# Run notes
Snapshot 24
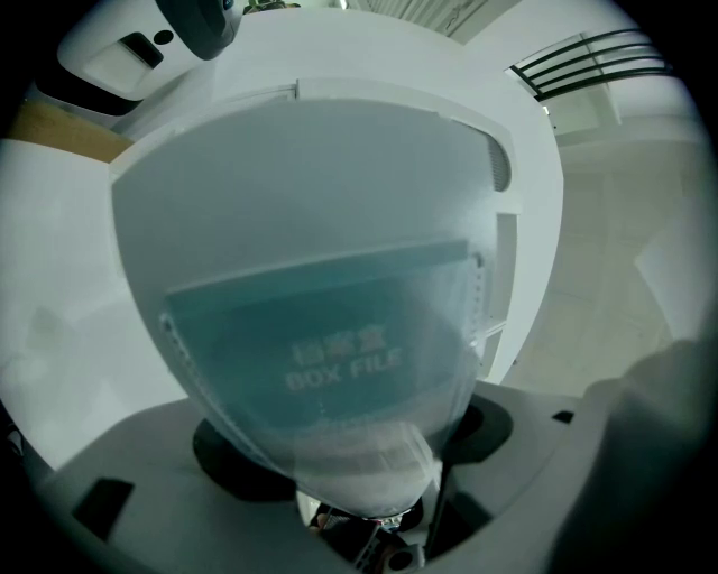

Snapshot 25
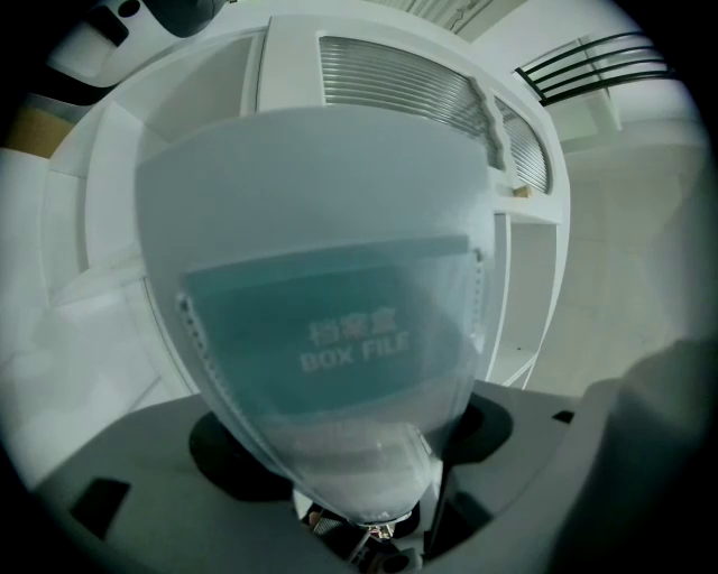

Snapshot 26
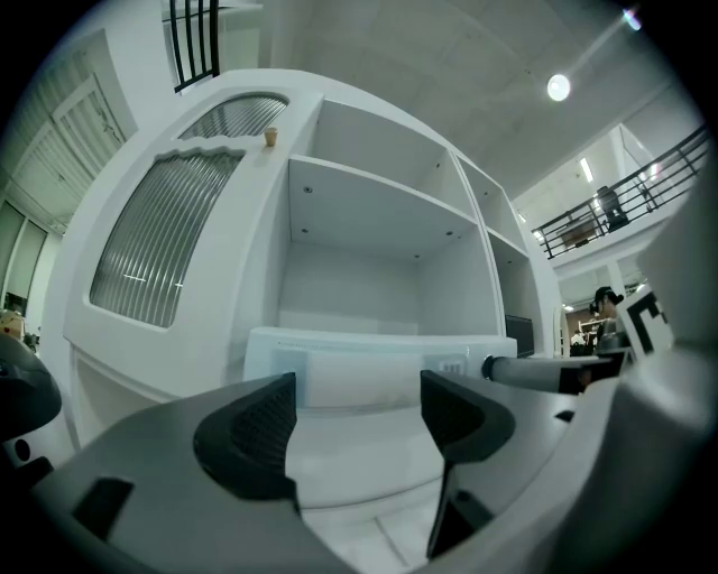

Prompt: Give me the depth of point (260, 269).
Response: 199 millimeters.

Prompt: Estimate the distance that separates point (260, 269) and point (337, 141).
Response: 503 millimeters.

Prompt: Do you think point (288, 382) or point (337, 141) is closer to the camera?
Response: Point (288, 382).

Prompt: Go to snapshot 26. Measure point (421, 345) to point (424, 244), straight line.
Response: 370 millimeters.

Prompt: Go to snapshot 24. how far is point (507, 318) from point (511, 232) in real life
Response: 331 millimeters.

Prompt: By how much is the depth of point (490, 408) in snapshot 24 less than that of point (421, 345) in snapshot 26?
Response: 48 millimeters.

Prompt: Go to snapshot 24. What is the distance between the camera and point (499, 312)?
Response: 564 millimeters.

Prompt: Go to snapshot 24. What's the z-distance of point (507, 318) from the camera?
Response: 539 millimeters.

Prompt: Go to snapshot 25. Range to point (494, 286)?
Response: 250 millimeters.

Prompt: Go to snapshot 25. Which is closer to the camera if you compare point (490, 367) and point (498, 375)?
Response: Point (490, 367).

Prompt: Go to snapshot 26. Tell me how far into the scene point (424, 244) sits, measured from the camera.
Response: 421 millimeters.

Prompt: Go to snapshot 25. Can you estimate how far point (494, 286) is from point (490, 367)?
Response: 168 millimeters.

